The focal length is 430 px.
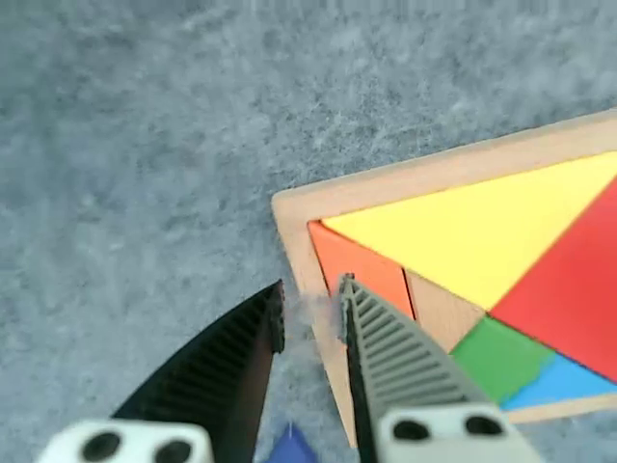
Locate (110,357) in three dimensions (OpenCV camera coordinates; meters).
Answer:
(-0.081, 0.052, 0.180)

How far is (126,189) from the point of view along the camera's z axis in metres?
0.146

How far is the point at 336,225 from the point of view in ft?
0.460

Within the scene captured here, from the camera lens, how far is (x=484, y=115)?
0.435 ft

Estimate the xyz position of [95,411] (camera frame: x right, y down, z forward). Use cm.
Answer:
(-9.4, 8.0, 19.3)

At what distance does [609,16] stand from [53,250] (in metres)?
0.191

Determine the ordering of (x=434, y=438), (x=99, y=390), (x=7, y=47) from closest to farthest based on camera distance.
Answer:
(x=434, y=438), (x=7, y=47), (x=99, y=390)

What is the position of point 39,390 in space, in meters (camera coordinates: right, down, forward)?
(-0.116, 0.069, 0.188)

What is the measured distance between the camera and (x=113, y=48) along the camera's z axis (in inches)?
4.97

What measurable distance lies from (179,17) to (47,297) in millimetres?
115

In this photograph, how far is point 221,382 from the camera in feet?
0.301

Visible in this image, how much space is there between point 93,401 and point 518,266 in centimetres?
18.1

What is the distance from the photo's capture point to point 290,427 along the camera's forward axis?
193 millimetres

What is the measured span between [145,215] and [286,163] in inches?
2.07

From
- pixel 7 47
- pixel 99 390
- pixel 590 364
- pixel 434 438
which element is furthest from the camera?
pixel 99 390

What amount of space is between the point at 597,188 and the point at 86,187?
163 mm

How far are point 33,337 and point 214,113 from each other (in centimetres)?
12.1

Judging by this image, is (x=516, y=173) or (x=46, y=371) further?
(x=46, y=371)

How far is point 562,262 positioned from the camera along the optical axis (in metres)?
0.145

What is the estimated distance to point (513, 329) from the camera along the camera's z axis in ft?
0.517

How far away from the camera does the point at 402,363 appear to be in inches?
3.70

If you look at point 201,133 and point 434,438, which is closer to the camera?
point 434,438

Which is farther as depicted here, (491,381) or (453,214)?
(491,381)
